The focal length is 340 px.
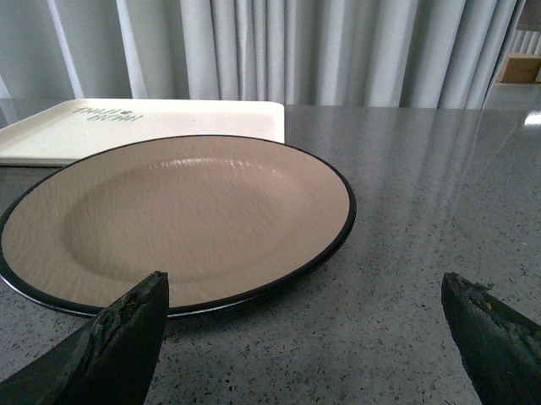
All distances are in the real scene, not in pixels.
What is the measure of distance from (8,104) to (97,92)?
170 millimetres

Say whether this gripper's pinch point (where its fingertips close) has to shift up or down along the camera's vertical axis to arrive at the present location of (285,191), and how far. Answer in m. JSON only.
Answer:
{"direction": "up", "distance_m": 0.034}

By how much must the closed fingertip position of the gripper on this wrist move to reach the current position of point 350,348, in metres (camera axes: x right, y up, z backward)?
(0.035, -0.054, -0.081)

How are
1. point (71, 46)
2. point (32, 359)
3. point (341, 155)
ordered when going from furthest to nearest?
point (71, 46) > point (341, 155) > point (32, 359)

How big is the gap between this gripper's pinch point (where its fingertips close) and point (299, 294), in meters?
0.120

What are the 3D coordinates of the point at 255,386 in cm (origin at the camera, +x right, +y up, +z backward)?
(-0.7, -8.8, -16.3)

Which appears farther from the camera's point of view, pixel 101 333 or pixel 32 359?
pixel 32 359

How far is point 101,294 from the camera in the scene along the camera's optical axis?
157mm

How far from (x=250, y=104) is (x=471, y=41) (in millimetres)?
391

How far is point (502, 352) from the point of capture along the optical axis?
76 mm

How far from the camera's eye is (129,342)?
77 mm

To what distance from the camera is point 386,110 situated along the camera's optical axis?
2.074ft

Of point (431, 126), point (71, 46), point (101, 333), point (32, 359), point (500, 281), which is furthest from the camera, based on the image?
point (71, 46)

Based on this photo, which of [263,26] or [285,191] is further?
[263,26]

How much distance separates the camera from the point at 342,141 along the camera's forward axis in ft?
1.565

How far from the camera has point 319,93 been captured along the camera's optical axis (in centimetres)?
65.7

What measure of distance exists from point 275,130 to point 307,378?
1.263ft

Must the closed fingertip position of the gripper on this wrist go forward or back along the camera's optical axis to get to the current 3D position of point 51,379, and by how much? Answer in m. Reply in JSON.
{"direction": "back", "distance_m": 0.040}

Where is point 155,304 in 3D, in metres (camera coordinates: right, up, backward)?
(-0.031, -0.026, -0.089)

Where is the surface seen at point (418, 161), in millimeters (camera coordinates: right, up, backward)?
(180, 55, -411)

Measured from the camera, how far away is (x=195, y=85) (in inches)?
24.93

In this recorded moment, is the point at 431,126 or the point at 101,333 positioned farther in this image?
the point at 431,126

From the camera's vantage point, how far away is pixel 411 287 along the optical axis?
0.222 meters

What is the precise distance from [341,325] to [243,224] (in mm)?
100

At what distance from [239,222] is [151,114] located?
40.8cm

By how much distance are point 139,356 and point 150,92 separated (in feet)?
2.113

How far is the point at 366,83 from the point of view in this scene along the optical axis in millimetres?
652
